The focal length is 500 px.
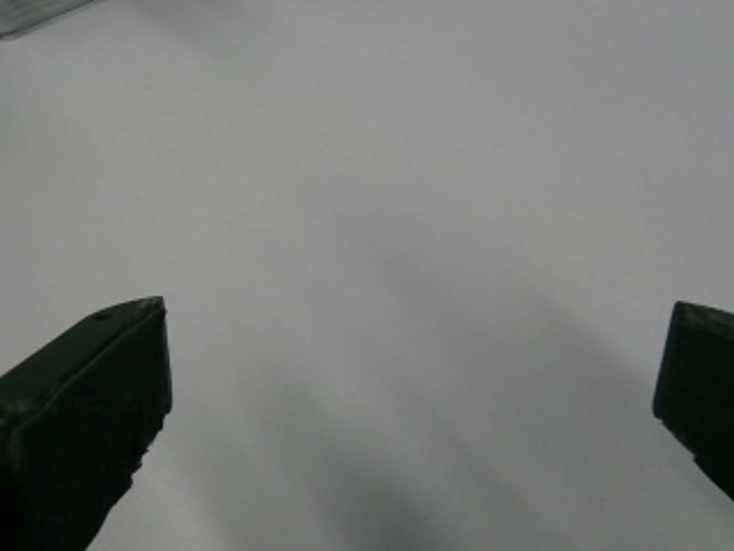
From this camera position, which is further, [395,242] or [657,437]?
[395,242]

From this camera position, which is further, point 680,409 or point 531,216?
point 531,216

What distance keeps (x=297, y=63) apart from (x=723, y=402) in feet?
0.752

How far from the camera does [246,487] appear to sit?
13.7cm

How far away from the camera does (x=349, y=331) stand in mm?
163

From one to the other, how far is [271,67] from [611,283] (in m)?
0.184

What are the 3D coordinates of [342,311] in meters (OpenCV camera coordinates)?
(-0.008, 0.012, 0.167)

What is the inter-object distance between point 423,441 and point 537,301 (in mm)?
60

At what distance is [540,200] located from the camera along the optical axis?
0.188 metres

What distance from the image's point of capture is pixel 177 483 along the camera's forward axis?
139 mm

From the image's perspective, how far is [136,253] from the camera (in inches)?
7.31

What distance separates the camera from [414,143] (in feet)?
0.688

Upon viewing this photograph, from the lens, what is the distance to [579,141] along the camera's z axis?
205 millimetres

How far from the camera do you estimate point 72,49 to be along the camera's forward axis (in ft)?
0.874

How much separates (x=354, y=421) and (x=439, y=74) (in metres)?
0.168

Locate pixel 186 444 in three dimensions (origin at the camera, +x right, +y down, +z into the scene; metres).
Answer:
(-0.053, 0.049, 0.145)

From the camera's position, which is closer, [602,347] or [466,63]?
[602,347]

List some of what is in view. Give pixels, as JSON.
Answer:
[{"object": "clear tray", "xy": [24, 12]}]
